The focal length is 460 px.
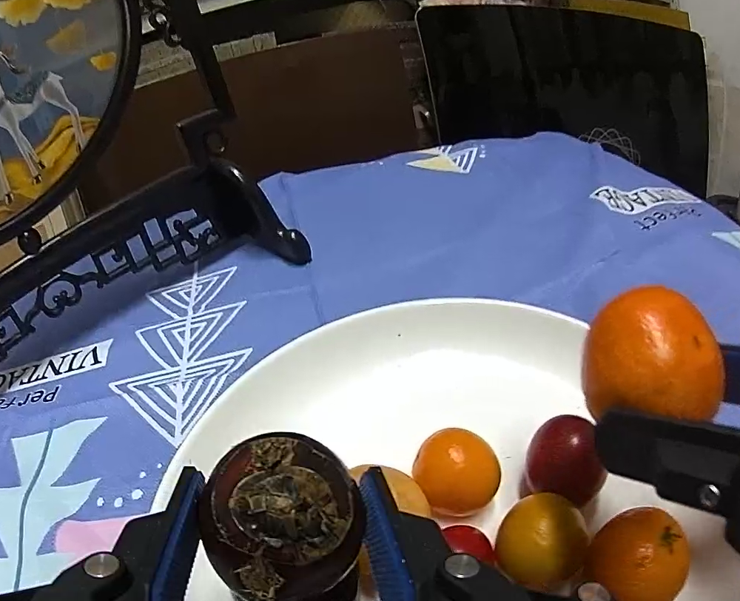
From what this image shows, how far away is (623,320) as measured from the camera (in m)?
0.109

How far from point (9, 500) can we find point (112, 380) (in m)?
0.117

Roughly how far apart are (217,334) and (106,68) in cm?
22.8

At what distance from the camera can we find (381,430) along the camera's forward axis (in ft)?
0.718

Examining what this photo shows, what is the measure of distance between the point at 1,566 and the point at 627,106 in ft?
4.795

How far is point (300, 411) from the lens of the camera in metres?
0.222

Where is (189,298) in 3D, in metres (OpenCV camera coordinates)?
(-0.150, -0.004, 0.360)

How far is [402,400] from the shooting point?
231mm

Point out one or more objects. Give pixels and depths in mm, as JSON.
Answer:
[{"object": "white plate", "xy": [383, 354], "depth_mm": 246}, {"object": "dark brown fruit", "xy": [280, 517], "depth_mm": 88}]

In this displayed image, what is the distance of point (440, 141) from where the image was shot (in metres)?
1.043

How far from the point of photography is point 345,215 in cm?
43.8

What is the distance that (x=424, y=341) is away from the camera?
0.817 ft

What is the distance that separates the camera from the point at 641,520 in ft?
0.423

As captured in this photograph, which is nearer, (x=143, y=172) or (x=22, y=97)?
(x=22, y=97)

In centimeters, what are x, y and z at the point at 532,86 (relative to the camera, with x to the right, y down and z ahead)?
(41.5, -52.7, 98.1)

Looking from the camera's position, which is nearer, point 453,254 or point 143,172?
point 453,254

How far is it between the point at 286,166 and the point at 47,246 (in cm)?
82.2

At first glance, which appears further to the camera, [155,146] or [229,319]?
[155,146]
